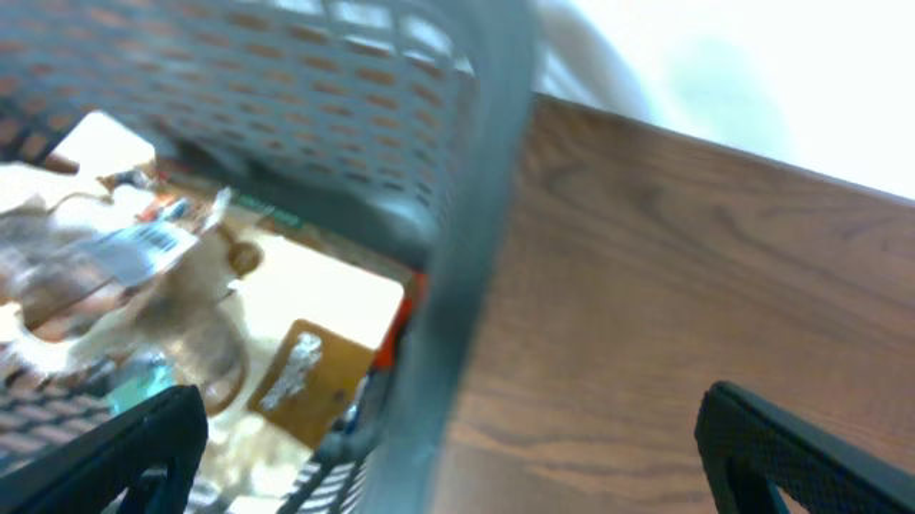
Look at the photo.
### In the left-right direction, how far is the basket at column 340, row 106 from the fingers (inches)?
Looks like 3.0 inches to the left.

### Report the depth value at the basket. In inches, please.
I'd estimate 12.3 inches.

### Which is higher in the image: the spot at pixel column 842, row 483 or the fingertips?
In the image, the fingertips appear higher than the spot at pixel column 842, row 483.

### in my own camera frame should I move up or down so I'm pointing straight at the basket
Direction: up.

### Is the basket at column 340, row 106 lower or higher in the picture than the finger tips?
The basket at column 340, row 106 is higher in the picture.

